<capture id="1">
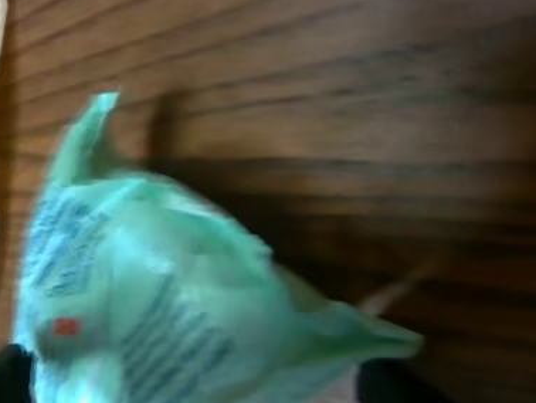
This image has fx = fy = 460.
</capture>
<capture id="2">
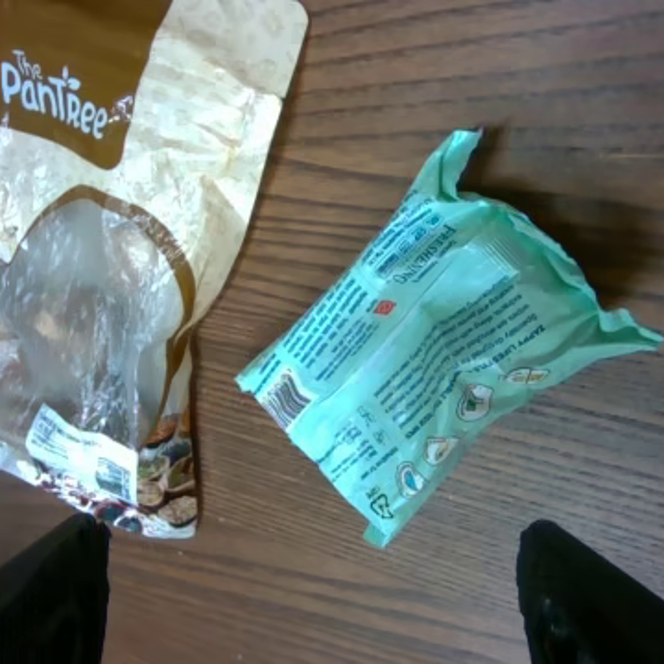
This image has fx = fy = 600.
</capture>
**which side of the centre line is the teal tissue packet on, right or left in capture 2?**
right

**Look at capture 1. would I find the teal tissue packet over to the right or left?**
left

